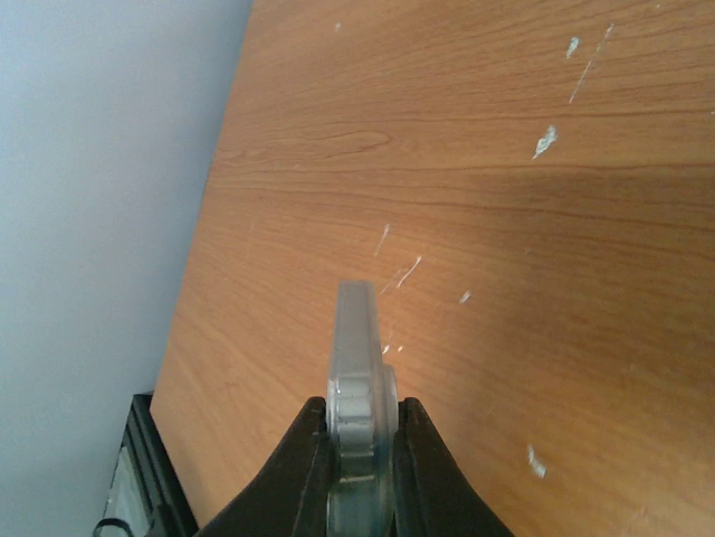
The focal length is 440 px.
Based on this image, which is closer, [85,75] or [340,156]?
[340,156]

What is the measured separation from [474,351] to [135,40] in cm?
53.7

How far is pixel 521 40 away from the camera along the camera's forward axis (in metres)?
0.191

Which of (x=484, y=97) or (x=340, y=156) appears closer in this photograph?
(x=484, y=97)

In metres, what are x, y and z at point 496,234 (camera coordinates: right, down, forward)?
(0.059, -0.013, 0.183)

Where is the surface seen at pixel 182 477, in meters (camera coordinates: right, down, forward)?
(-0.164, 0.198, 0.409)

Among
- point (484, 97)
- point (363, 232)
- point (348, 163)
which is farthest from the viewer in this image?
point (348, 163)

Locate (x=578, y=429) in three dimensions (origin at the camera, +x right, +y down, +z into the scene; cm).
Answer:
(7.4, 5.4, 14.4)

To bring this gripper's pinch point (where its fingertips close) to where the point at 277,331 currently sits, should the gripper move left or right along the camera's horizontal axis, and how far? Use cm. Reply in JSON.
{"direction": "left", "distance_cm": 5.9}

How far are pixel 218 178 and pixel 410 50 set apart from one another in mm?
295

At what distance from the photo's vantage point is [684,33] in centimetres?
14.1

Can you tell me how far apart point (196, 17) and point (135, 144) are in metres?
0.175

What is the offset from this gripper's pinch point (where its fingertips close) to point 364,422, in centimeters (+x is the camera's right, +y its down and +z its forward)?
(0.0, -0.6, -2.0)

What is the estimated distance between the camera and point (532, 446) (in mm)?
155

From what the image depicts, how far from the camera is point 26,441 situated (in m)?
0.533

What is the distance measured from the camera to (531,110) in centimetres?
18.1

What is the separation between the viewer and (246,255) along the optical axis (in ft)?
1.255

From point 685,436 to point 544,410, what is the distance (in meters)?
0.042

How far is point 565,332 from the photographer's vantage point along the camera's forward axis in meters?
0.153

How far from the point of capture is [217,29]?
0.552 meters

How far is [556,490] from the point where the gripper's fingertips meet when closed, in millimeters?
93

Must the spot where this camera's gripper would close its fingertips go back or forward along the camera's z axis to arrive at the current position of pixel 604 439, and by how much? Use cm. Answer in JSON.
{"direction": "forward", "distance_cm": 4.2}

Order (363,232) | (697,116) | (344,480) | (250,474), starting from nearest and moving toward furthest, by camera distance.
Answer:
(344,480) → (697,116) → (363,232) → (250,474)

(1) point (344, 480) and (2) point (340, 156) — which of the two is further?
(2) point (340, 156)

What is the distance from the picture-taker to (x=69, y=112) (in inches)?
19.10

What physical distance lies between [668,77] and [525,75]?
5.7 centimetres

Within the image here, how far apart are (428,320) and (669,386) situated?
0.321 feet
